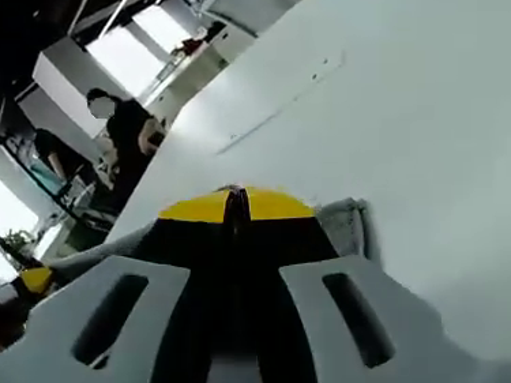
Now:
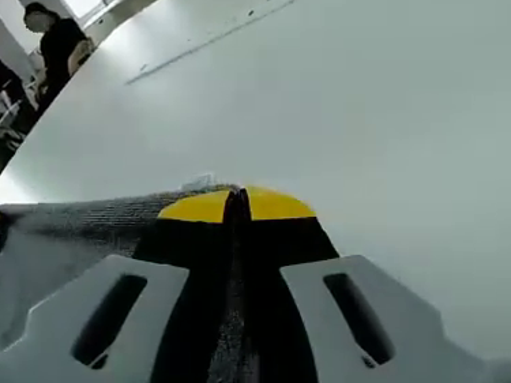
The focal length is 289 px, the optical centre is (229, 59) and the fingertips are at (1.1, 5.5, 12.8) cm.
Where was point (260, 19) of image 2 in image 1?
[322, 80]
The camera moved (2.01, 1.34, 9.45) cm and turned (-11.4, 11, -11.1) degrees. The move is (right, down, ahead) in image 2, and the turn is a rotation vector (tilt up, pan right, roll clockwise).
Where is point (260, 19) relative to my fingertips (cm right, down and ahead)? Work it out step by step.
Match in image 1: (322, 80)
Lens distortion: too large to triangulate
Depth ≈ 34.1 cm
Right of the camera ≈ 3.8 cm
Down from the camera ≈ -4.8 cm
Offset = (right, down, depth) - fingertips = (3.8, -4.8, 34.1) - (1.1, 5.5, 12.8) = (2.7, -10.3, 21.3) cm
Is that point where the fingertips would close? no
